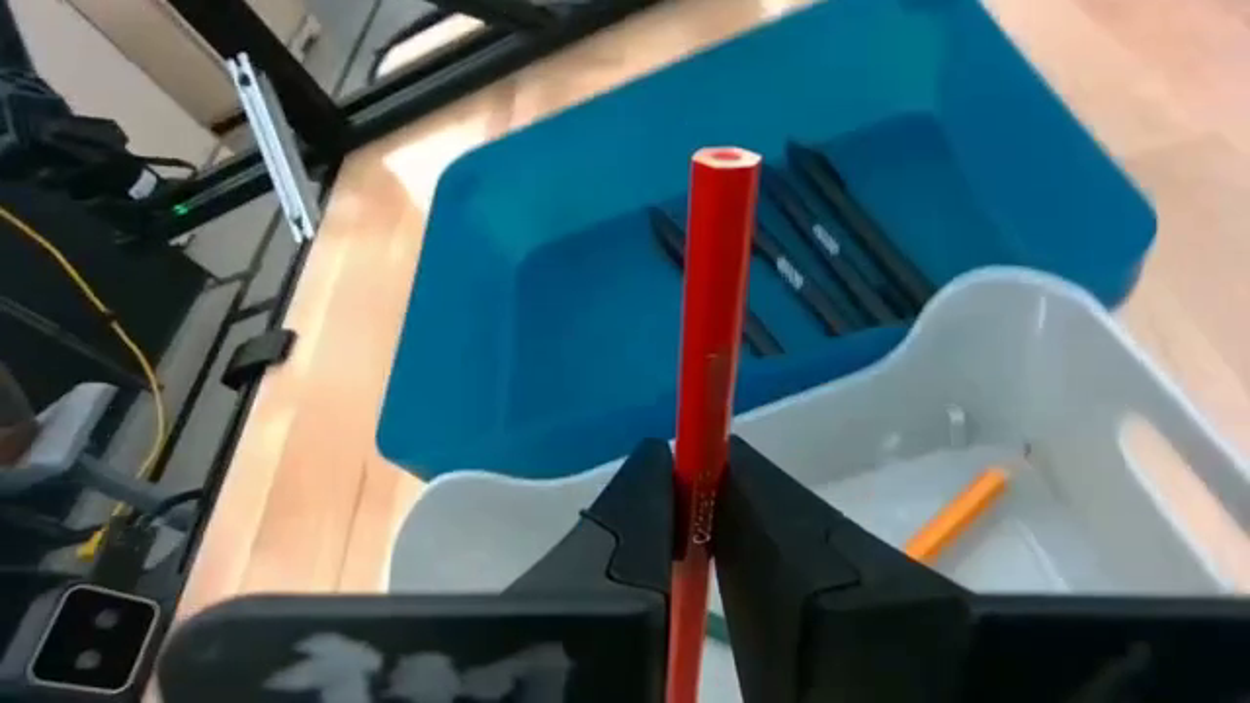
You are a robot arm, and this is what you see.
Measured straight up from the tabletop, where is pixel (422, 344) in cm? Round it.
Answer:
6
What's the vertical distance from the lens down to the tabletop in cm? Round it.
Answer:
22
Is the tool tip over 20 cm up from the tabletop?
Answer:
No
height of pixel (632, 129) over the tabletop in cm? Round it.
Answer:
5
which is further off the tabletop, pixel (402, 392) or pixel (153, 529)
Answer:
pixel (402, 392)
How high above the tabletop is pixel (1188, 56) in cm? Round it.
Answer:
0
